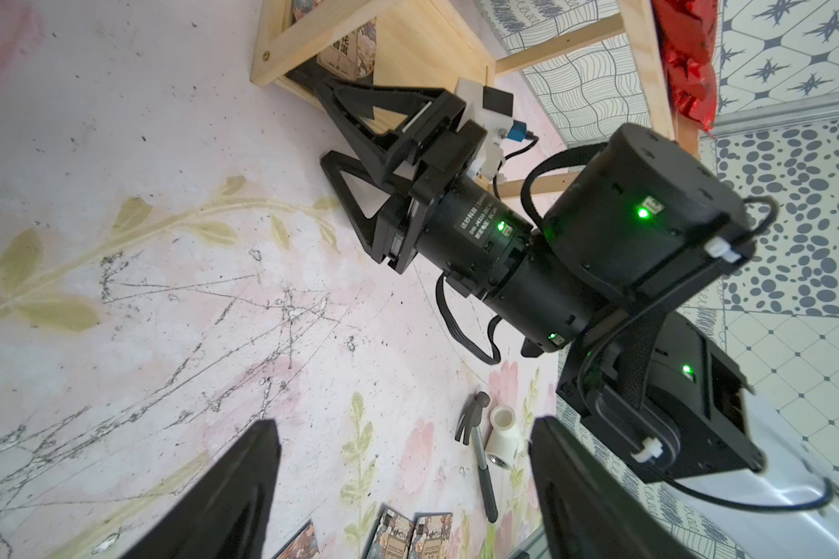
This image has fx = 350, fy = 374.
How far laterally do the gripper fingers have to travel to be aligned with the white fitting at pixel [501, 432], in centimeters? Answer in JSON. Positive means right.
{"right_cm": 12.6}
